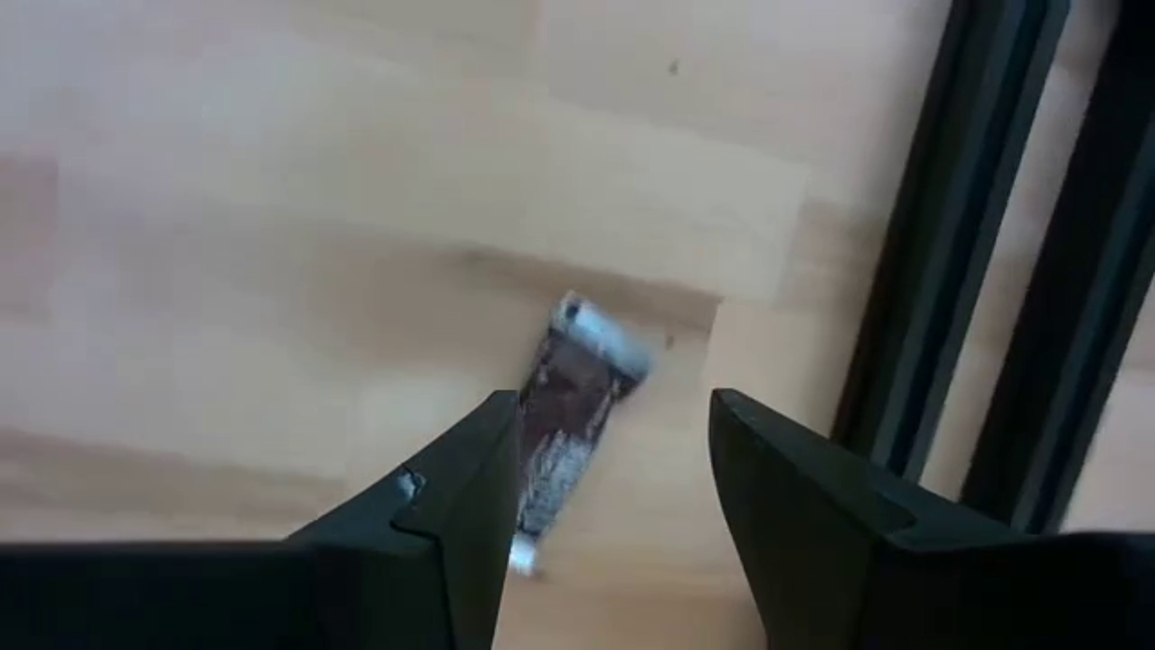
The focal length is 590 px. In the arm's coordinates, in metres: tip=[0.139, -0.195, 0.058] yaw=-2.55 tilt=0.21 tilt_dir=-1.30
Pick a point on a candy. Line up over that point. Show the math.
Candy: at (563, 419)
Spot straight below the gripper: (594, 349)
Error right in the picture: about -0.009 m
Error up in the picture: about -0.020 m
Picture right, in the arm's axes = (cos(yaw), sin(yaw)) = (cos(-2.55), sin(-2.55)) = (-0.830, -0.558)
Picture up, in the arm's axes = (-sin(yaw), cos(yaw)) = (0.558, -0.830)
Move = error right * picture right + error up * picture up = -0.009 * (-0.830, -0.558) + (-0.020) * (0.558, -0.830) = (-0.004, 0.022) m
Target = tip + move = (0.139, -0.195) + (-0.004, 0.022) = (0.135, -0.173) m
Length of the move = sqrt((-0.004)^2 + 0.022^2) = 0.022 m
Lined up before the move (within 0.02 m)? 0.022 >= 0.02, so no
